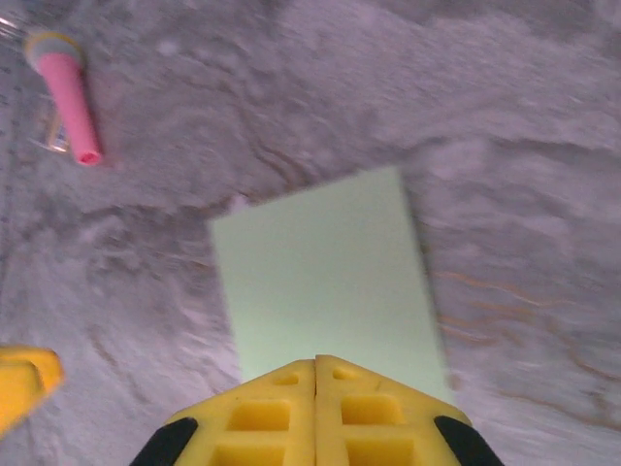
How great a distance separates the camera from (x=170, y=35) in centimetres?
31.8

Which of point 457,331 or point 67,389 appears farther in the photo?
point 67,389

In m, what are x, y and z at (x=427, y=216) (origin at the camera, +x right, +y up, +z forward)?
(0.049, 0.007, 0.160)

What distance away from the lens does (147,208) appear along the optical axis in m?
0.31

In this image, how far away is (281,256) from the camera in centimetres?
20.9

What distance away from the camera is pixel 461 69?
15.7 cm

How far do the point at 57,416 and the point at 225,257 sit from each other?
0.29m

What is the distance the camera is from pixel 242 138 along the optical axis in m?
0.24

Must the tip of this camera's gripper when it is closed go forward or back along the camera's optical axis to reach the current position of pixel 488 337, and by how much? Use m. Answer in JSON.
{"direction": "forward", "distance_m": 0.046}

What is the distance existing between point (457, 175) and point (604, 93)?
5.3 centimetres

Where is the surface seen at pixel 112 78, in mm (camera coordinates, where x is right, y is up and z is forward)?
(-204, 159, 384)

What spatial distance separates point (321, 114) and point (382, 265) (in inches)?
3.49

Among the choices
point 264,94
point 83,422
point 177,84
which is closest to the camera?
point 264,94

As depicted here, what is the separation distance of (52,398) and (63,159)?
0.27m

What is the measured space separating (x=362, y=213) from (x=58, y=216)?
40.8 centimetres

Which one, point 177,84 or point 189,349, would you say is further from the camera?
point 177,84

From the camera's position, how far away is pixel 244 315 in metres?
0.22

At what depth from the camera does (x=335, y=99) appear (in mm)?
198

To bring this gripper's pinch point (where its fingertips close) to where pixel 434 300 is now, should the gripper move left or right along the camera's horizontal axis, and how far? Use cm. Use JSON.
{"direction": "right", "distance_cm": 4.9}

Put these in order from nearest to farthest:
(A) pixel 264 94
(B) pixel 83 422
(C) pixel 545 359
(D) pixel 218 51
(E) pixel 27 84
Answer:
(C) pixel 545 359
(A) pixel 264 94
(D) pixel 218 51
(B) pixel 83 422
(E) pixel 27 84

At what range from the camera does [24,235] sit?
0.51 meters

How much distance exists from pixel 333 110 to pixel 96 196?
28.7 centimetres

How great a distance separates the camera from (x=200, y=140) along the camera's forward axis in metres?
0.27

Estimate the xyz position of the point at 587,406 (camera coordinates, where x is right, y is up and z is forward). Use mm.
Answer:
(88, -55, 119)

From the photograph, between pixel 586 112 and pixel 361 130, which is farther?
pixel 361 130

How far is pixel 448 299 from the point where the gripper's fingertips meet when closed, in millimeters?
79

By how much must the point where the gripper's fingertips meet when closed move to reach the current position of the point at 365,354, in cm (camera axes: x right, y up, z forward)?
(2.3, -1.9, 7.7)
